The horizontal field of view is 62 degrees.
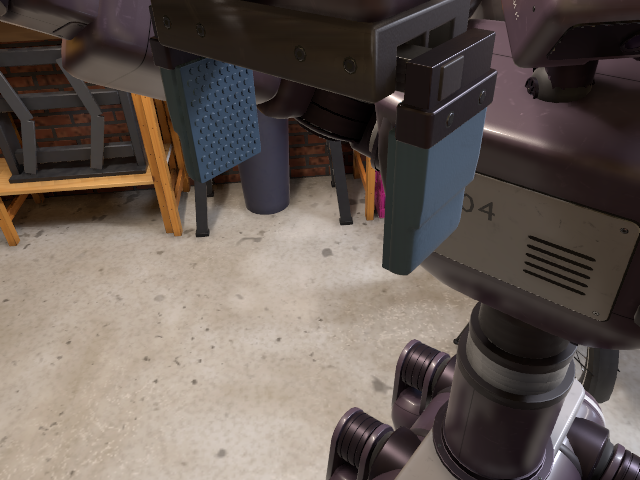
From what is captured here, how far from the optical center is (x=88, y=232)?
8.137ft

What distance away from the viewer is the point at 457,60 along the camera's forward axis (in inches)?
5.65

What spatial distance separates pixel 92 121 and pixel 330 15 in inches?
90.55

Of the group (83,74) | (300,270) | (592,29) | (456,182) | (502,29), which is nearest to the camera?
(456,182)

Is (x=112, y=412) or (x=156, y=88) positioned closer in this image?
(x=156, y=88)

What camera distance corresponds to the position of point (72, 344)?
1.921 meters

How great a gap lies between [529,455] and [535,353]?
0.213 metres

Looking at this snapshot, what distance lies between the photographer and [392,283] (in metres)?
2.130

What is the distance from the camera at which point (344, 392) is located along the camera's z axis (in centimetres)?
171.7

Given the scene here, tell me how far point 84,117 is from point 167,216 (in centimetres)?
64.2

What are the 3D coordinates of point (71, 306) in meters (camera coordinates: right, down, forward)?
(-0.970, 0.259, 2.081)

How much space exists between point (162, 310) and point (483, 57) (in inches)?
79.72

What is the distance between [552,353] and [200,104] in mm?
617

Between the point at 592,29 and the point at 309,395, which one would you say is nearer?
the point at 592,29

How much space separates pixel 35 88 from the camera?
240.9 cm

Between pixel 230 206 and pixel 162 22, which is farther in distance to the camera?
pixel 230 206

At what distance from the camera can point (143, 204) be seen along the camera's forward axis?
2660 mm

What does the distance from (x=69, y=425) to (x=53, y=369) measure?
0.262m

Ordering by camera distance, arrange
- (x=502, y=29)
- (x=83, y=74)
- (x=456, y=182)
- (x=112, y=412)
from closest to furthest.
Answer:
(x=456, y=182) < (x=83, y=74) < (x=502, y=29) < (x=112, y=412)

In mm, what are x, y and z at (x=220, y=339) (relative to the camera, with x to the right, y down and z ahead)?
(-358, 358, 1918)

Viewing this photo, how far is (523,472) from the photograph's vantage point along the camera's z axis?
82.5 cm

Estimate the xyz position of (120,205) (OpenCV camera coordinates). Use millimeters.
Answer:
(-995, -172, 2659)

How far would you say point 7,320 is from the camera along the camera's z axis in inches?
79.91
